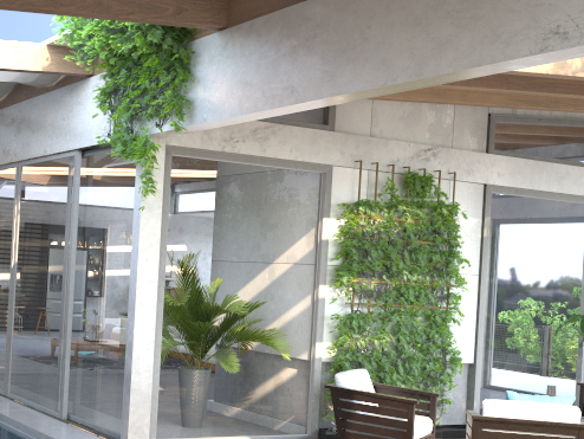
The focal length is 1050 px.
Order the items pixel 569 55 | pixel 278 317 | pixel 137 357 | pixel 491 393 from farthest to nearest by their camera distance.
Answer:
pixel 491 393 → pixel 278 317 → pixel 137 357 → pixel 569 55

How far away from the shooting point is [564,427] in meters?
7.38

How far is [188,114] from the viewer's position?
27.8 ft

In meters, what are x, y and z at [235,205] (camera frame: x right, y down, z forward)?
(-0.52, -0.13, 9.71)

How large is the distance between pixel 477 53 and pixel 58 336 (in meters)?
6.29

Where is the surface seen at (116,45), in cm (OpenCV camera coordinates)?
(-146, -144, 871)

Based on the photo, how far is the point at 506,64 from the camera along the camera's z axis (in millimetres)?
5602

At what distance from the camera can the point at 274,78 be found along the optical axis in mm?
7403

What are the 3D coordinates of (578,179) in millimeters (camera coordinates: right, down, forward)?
(3206, -442, 12098)

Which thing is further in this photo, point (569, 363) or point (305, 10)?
point (569, 363)

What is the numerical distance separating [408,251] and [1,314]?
4933 mm

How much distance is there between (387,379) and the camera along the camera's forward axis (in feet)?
33.9

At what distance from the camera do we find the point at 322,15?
6.97 meters

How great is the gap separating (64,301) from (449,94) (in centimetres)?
435

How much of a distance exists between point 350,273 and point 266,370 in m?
1.24

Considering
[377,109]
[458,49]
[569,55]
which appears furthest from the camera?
[377,109]

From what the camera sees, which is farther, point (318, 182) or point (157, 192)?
point (318, 182)

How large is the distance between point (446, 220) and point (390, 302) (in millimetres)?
1189

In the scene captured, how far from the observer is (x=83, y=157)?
10.6 meters

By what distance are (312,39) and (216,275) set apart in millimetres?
3167

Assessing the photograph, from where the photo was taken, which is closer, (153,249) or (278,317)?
(153,249)

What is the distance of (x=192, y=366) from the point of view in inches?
371

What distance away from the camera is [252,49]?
7693 mm
